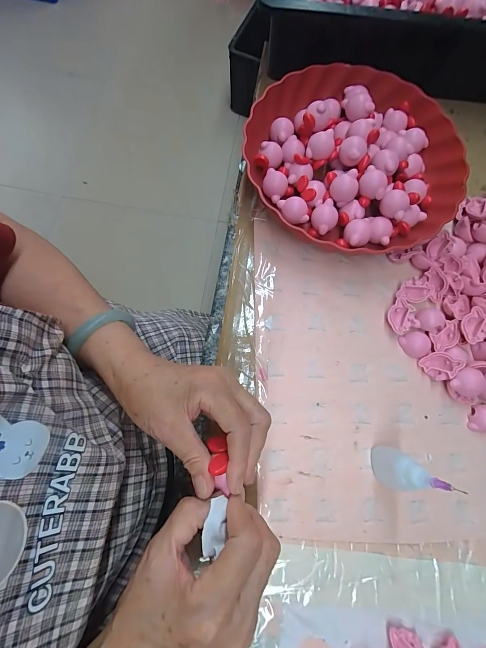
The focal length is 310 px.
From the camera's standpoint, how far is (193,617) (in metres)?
0.164

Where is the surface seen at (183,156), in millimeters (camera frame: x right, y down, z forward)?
(-333, -936, 1708)

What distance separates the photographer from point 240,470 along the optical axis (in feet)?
0.698

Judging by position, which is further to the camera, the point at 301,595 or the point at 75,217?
the point at 75,217

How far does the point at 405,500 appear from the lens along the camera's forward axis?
0.292 meters

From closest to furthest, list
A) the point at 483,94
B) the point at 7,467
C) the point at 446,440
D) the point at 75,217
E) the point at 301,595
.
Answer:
the point at 7,467
the point at 301,595
the point at 446,440
the point at 483,94
the point at 75,217

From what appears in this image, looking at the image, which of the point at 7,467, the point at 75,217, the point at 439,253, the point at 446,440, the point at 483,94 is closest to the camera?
the point at 7,467

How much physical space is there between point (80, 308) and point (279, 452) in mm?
228

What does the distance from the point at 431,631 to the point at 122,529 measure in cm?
27.9

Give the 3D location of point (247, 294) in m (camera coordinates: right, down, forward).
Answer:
(0.005, -0.032, 0.339)

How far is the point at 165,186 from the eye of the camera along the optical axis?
1900 mm

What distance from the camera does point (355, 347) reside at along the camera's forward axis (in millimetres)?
328

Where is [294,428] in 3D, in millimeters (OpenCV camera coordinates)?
(51, 104, 301)

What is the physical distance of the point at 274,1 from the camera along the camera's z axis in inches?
13.22

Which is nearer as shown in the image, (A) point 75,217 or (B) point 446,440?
(B) point 446,440

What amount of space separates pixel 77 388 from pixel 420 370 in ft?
1.071

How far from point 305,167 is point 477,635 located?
18.77 inches

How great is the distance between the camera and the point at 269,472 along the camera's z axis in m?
0.290

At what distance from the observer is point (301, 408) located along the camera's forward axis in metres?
0.307

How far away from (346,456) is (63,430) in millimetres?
246

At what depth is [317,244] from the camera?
0.354m

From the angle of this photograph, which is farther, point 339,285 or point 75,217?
point 75,217

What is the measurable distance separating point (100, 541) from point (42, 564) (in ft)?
0.111
